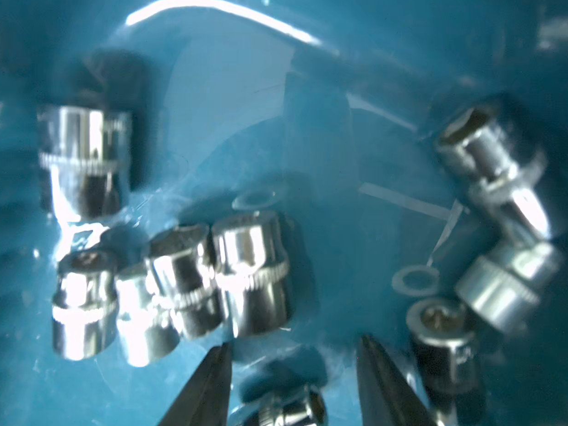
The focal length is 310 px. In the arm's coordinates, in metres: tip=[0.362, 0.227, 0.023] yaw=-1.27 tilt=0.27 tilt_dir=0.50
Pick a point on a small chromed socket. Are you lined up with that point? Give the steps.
Small chromed socket: pixel (280, 422)
Where the gripper would land: (292, 353)
Offset right in the image ~ -0.003 m
Offset up in the image ~ -0.012 m
Image right, in the arm's axes = (cos(yaw), sin(yaw)) = (cos(-1.27), sin(-1.27)) = (0.296, -0.955)
Image up, in the arm's axes = (-sin(yaw), cos(yaw)) = (0.955, 0.296)
Move = offset right * image right + offset up * image up = -0.003 * (0.296, -0.955) + (-0.012) * (0.955, 0.296) = (-0.012, -0.001) m
Goal = tip + move = (0.362, 0.227) + (-0.012, -0.001) = (0.350, 0.226) m
Length of the move = sqrt((-0.012)**2 + (-0.001)**2) = 0.012 m
Lined up (within 0.02 m)? 0.012 < 0.02, so yes
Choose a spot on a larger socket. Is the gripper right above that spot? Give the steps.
Larger socket: pixel (83, 161)
Where the gripper would land: (292, 353)
Offset right in the image ~ -0.047 m
Offset up in the image ~ 0.060 m
Image right, in the arm's axes = (cos(yaw), sin(yaw)) = (cos(-1.27), sin(-1.27)) = (0.296, -0.955)
Image up, in the arm's axes = (-sin(yaw), cos(yaw)) = (0.955, 0.296)
Move = offset right * image right + offset up * image up = -0.047 * (0.296, -0.955) + 0.060 * (0.955, 0.296) = (0.043, 0.063) m
Goal = tip + move = (0.362, 0.227) + (0.043, 0.063) = (0.405, 0.290) m
Length of the move = sqrt(0.043**2 + 0.063**2) = 0.076 m
Lined up (within 0.02 m)? 0.076 >= 0.02, so no
